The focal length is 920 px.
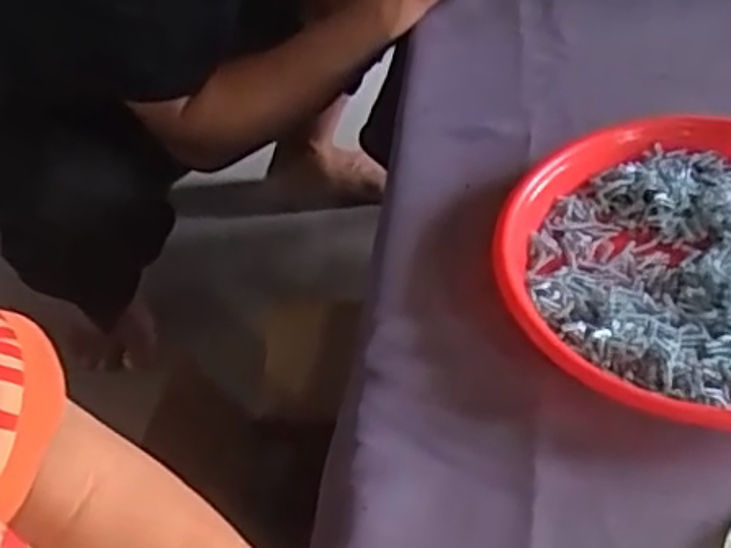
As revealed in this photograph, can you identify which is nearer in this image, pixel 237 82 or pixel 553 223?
pixel 553 223

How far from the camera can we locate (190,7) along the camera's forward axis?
2.519ft

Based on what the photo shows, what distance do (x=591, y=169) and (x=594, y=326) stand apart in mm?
132

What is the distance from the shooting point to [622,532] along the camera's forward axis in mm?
413

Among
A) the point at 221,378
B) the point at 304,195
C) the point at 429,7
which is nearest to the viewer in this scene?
the point at 429,7

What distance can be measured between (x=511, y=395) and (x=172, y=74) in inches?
17.93

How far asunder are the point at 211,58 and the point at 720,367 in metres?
0.497

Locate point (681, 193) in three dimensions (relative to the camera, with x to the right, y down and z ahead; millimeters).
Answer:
(193, -49, 549)

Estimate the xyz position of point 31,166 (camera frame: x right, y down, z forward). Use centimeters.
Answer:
(-33.0, -10.6, 94.5)

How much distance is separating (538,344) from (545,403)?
31 mm

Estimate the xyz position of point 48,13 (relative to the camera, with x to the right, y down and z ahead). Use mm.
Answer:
(-272, -224, 825)

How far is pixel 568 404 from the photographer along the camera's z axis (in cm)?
45.7

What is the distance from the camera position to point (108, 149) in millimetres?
842

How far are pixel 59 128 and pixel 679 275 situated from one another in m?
0.605

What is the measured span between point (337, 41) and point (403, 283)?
0.962 feet

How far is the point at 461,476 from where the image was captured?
1.475ft

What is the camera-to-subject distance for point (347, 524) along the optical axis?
44.2 cm

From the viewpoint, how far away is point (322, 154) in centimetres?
132.5

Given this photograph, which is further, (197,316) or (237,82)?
(197,316)

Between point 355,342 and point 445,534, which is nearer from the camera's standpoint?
point 445,534

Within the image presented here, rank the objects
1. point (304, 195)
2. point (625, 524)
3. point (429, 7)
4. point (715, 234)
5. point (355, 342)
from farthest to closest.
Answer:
point (304, 195) → point (355, 342) → point (429, 7) → point (715, 234) → point (625, 524)

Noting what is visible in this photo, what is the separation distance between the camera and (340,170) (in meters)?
1.335

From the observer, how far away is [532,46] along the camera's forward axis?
68.9 centimetres
